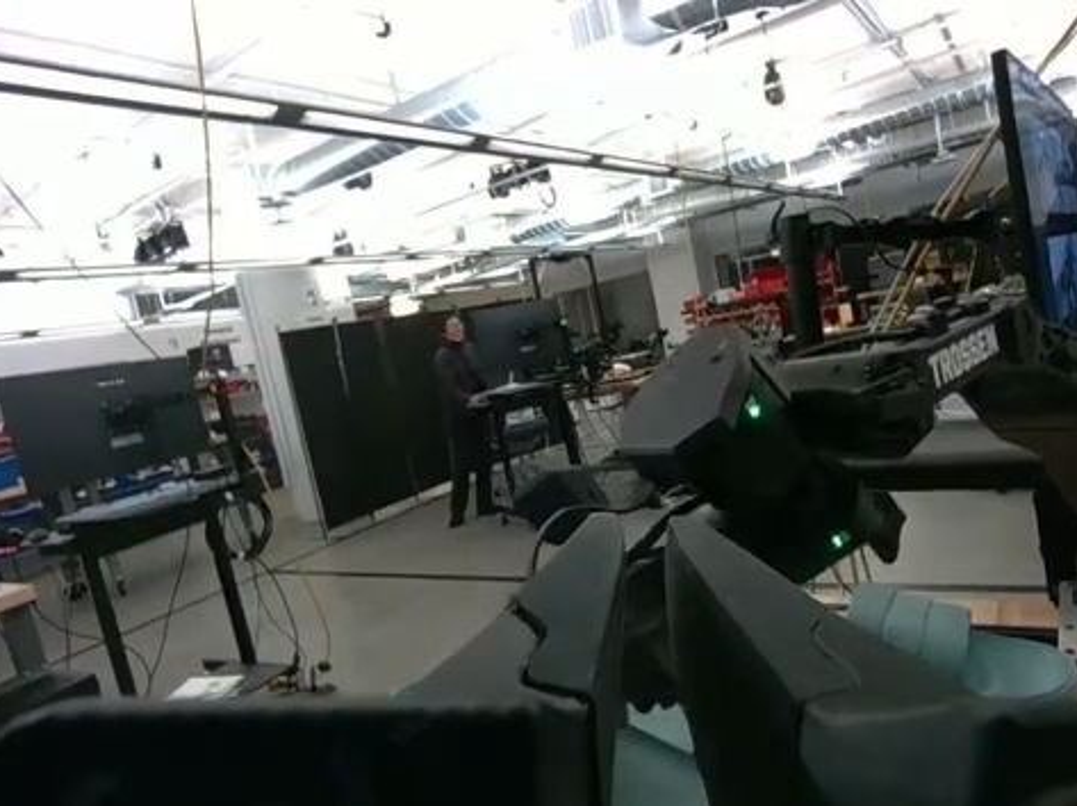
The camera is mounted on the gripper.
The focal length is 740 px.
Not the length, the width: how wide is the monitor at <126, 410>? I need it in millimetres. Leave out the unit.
419
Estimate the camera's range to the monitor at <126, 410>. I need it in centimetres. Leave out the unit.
282.9
